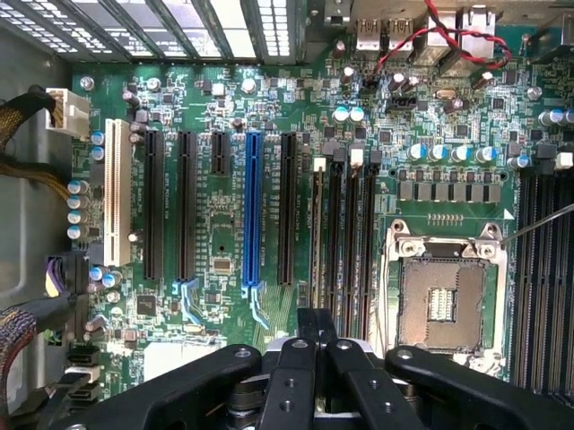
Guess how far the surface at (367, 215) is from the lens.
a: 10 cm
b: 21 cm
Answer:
b
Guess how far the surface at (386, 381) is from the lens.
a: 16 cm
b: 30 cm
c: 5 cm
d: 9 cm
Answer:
d
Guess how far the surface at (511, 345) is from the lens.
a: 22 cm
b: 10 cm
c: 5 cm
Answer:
a
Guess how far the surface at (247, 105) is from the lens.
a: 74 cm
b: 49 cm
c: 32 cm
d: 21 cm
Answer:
d
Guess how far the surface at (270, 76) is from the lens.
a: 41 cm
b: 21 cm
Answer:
b
